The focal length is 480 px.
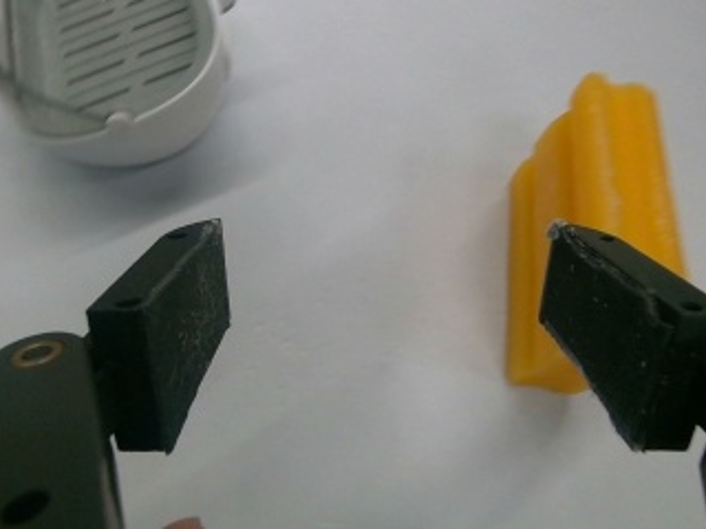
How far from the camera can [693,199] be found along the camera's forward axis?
25.2cm

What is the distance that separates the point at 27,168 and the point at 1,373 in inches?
6.95

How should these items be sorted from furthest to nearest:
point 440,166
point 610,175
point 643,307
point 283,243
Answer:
point 440,166
point 283,243
point 610,175
point 643,307

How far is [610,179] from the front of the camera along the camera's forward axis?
15.6 cm

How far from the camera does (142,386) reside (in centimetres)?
7.5

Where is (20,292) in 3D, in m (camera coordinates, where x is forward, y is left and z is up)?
(0.182, 0.127, -0.011)

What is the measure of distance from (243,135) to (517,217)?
13.5cm

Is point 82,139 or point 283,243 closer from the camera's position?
point 82,139

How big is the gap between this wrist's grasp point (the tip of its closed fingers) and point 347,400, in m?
0.091

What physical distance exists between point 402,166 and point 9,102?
16.2 centimetres

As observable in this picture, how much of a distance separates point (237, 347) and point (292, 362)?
0.072 ft

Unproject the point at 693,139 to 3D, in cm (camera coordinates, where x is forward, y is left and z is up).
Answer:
(27.3, -19.7, 7.2)

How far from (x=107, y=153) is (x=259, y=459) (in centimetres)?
12.7

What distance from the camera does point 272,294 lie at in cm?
19.5

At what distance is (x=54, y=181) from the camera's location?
0.205 meters

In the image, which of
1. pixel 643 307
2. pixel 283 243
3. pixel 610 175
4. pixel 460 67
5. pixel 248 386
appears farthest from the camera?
pixel 460 67

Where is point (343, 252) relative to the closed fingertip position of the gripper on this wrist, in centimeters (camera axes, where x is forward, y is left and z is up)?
(10.1, 1.0, 0.1)

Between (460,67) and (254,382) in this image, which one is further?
(460,67)

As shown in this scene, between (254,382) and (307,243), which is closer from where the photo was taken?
(254,382)

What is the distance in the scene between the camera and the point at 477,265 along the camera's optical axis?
0.214 meters

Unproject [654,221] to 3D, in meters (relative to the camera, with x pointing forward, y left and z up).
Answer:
(0.150, -0.095, 0.014)

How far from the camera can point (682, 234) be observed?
240mm

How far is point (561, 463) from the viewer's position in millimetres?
179

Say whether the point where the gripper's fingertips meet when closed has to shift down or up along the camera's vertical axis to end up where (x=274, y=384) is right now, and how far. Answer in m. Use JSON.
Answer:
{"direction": "down", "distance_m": 0.049}

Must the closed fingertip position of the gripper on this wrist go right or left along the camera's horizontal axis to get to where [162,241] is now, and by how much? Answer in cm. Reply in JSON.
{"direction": "left", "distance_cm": 4.3}

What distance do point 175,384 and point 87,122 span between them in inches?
5.91

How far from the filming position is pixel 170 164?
0.218m
